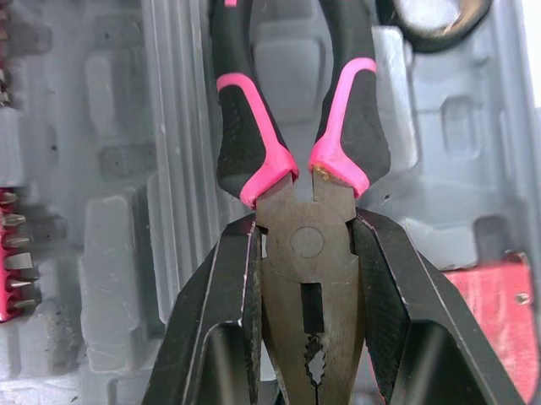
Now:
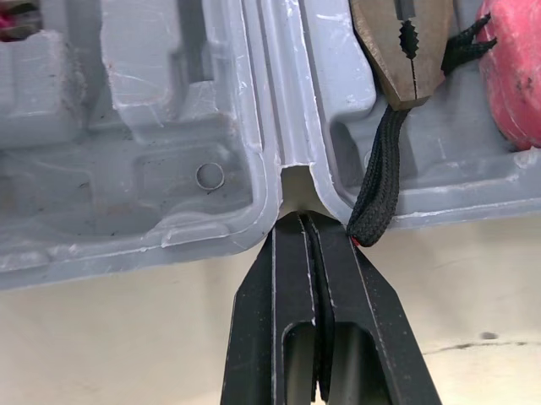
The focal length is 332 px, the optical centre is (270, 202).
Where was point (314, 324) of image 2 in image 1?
on the gripper
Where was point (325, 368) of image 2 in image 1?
on the gripper
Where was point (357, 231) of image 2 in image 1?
on the gripper
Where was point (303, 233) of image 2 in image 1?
on the gripper
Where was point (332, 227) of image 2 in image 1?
on the gripper
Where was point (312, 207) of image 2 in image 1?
out of view
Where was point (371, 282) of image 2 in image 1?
on the gripper
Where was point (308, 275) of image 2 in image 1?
on the gripper
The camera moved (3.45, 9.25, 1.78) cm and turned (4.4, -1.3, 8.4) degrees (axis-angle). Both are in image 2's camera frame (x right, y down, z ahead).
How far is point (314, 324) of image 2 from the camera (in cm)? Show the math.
Same point in image 1: it moves with the camera, so can't triangulate
Depth ≈ 5.7 cm
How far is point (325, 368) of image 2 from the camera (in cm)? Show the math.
Same point in image 1: it moves with the camera, so can't triangulate
Depth ≈ 6.2 cm
